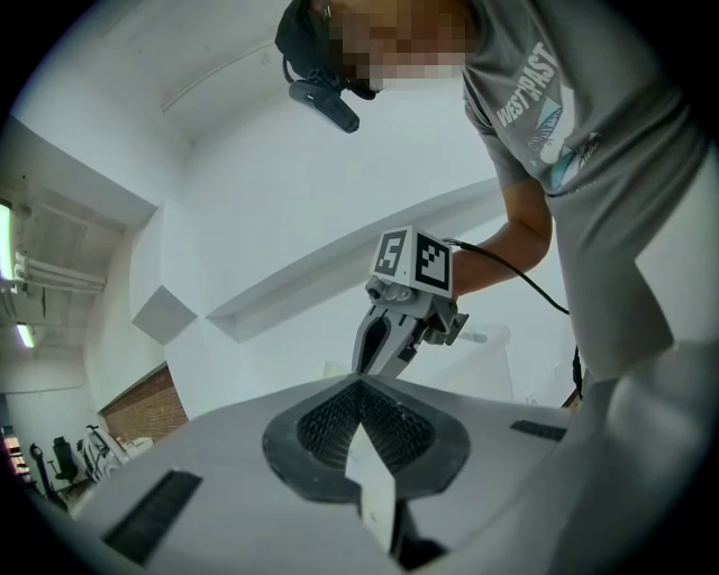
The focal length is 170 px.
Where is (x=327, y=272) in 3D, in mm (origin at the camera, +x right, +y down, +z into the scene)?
(-137, -56, 653)

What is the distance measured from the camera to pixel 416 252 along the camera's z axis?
162 millimetres

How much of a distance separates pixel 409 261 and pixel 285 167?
0.657 metres

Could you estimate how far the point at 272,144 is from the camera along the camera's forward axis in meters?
0.544

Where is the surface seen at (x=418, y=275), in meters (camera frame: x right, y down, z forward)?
(0.054, -0.010, 0.159)

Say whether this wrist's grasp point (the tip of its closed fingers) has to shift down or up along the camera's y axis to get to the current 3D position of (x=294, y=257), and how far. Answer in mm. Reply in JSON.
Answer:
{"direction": "up", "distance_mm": 160}

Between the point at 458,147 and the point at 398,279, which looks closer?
the point at 398,279

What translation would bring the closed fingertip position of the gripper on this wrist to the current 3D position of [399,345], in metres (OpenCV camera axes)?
(0.031, 0.009, 0.061)

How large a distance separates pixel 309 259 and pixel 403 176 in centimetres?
49.2

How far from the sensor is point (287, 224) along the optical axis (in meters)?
0.552

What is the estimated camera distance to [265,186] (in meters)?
0.539

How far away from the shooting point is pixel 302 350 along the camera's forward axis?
2.145ft

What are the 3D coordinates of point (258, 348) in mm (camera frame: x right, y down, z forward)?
(-459, 276, 658)

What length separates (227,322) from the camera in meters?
0.623

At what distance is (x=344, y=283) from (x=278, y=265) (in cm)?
25.8

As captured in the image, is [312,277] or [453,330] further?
[312,277]

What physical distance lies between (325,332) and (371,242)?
15.92 inches

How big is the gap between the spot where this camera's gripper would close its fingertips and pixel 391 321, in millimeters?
88

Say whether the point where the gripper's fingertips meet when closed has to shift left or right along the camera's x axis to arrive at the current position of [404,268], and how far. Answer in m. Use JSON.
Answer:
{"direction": "right", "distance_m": 0.033}

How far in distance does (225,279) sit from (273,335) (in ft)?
1.000

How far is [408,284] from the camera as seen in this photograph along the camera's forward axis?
155mm

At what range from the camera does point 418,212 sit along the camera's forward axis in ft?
2.102

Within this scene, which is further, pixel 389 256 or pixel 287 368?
pixel 287 368

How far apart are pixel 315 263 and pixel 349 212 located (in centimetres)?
23.1

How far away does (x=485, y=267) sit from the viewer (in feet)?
0.699
